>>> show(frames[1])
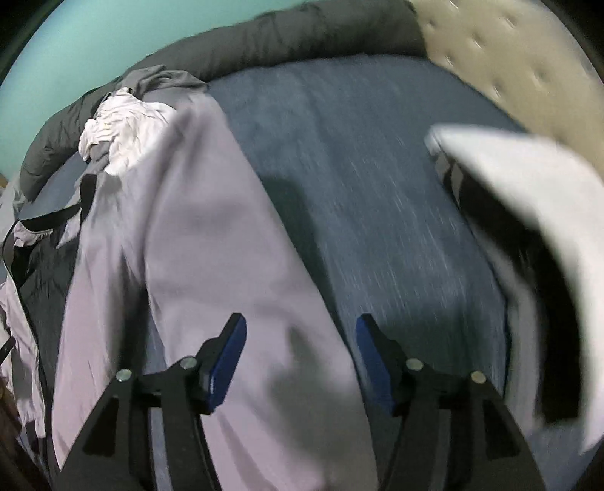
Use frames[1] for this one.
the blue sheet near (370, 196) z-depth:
0.233 metres.
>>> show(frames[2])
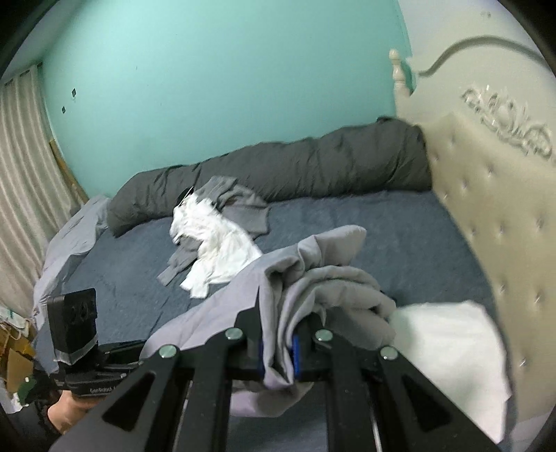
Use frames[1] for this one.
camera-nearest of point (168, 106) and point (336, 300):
Point (336, 300).
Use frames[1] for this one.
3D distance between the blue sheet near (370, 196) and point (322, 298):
0.126 metres.
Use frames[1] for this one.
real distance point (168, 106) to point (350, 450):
0.662 metres.
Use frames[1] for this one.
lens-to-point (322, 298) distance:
0.175 metres.
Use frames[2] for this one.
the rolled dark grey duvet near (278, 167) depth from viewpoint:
0.836 metres.
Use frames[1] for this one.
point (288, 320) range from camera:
0.166 metres.
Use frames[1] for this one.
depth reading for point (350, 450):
0.121 metres.
